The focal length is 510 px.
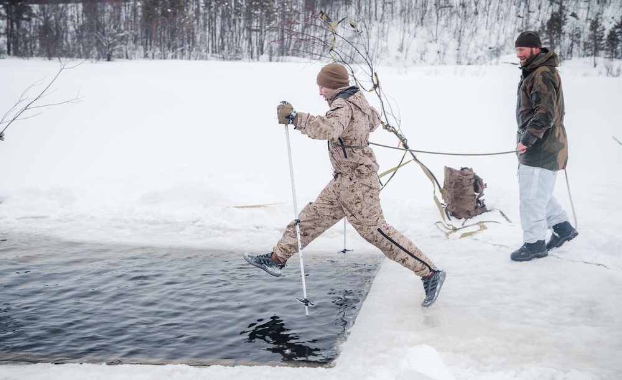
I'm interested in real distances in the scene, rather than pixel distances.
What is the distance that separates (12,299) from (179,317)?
1.41 m

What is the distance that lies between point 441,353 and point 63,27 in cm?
4539

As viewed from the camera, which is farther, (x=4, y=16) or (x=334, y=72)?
(x=4, y=16)

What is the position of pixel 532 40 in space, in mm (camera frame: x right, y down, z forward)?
(1884, -1277, 4359)

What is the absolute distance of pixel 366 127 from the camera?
367 cm

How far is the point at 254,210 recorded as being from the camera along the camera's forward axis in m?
6.73

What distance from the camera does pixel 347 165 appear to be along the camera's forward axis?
3652mm

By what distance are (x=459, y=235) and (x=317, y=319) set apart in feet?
8.66

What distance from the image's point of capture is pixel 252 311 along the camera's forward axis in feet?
12.3

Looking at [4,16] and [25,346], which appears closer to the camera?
[25,346]

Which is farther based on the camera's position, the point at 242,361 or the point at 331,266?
the point at 331,266

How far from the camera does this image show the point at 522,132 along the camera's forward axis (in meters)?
4.52

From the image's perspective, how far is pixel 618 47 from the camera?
107ft

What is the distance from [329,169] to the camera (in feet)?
32.2

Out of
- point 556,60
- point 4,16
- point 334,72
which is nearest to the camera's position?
point 334,72

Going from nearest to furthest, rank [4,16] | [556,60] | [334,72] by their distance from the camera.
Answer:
[334,72], [556,60], [4,16]

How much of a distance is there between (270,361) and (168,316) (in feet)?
3.40

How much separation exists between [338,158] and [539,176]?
1.94m

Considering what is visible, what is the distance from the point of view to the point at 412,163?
9328 millimetres

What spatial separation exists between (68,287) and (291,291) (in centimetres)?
185

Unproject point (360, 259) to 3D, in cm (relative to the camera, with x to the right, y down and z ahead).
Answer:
(50, 70, 515)

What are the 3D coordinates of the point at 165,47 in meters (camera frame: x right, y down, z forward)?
(-11.30, -11.03, 39.62)

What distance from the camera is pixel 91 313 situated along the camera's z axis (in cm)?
370
